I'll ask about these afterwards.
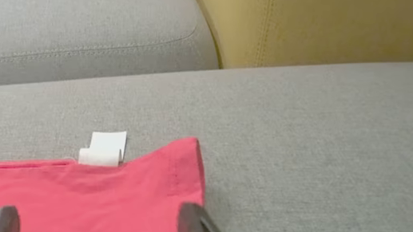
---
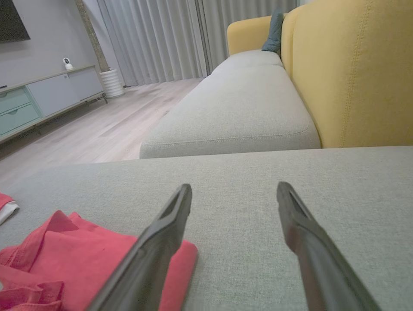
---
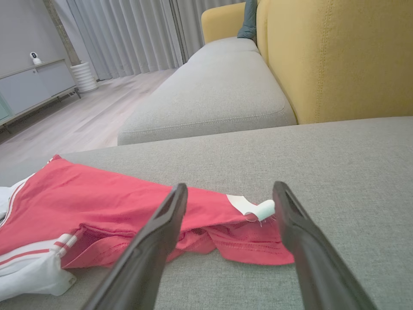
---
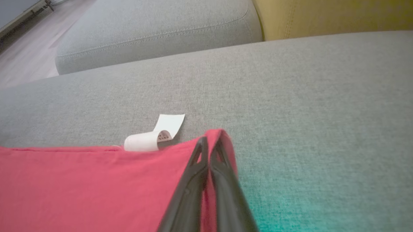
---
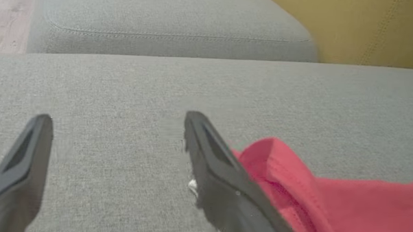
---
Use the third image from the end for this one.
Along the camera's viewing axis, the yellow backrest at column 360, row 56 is 418 mm out.
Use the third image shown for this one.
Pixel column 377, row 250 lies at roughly 167 mm from the camera.
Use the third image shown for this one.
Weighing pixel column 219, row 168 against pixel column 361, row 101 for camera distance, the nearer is pixel column 219, row 168.
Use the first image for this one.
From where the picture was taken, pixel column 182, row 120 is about 313 mm away.
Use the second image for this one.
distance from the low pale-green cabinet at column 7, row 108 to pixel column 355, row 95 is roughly 2588 mm
